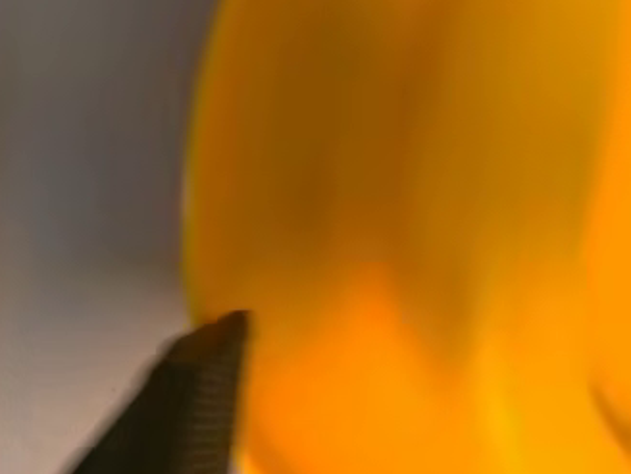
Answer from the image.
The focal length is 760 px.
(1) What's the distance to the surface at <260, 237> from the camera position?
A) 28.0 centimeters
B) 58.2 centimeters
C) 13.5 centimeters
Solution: C) 13.5 centimeters
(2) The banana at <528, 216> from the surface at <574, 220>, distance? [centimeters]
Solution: 1.4 centimeters.
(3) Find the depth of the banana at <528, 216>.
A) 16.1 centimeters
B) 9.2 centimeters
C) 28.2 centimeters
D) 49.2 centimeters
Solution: A) 16.1 centimeters
